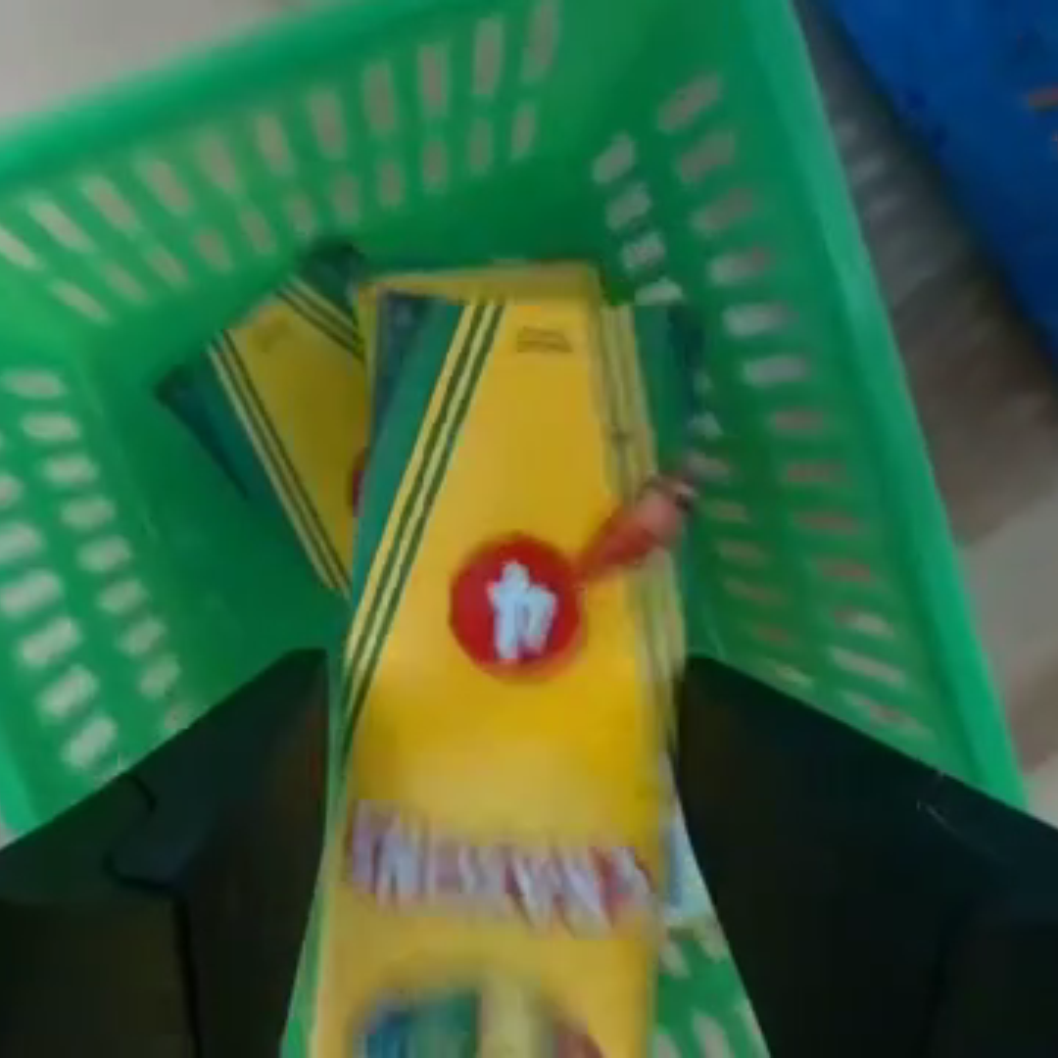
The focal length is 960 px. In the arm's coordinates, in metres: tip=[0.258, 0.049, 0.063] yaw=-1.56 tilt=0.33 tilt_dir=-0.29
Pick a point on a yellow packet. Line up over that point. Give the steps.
Yellow packet: at (504, 442)
Where the gripper would land: (494, 702)
Offset right in the picture ≈ -0.002 m
Offset up in the picture ≈ 0.029 m
Picture right, in the arm's axes = (cos(yaw), sin(yaw)) = (cos(-1.56), sin(-1.56)) = (0.011, -1.000)
Picture up, in the arm's axes = (-sin(yaw), cos(yaw)) = (1.000, 0.011)
Move = offset right × picture right + offset up × picture up = -0.002 × (0.011, -1.000) + 0.029 × (1.000, 0.011) = (0.029, 0.002) m
Target = tip + move = (0.258, 0.049) + (0.029, 0.002) = (0.287, 0.051) m
Distance to move = √(0.029² + 0.002²) = 0.029 m
Lined up already (within 0.02 m)? 0.029 ≥ 0.02, so no
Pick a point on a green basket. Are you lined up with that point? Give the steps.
Green basket: at (48, 383)
Where the gripper would land: (494, 702)
Offset right in the picture ≈ -0.061 m
Offset up in the picture ≈ 0.042 m
Picture right, in the arm's axes = (cos(yaw), sin(yaw)) = (cos(-1.56), sin(-1.56)) = (0.011, -1.000)
Picture up, in the arm's axes = (-sin(yaw), cos(yaw)) = (1.000, 0.011)
Move = offset right × picture right + offset up × picture up = -0.061 × (0.011, -1.000) + 0.042 × (1.000, 0.011) = (0.041, 0.061) m
Target = tip + move = (0.258, 0.049) + (0.041, 0.061) = (0.299, 0.110) m
Distance to move = √(0.041² + 0.061²) = 0.073 m
Lined up (within 0.02 m)? 0.073 ≥ 0.02, so no
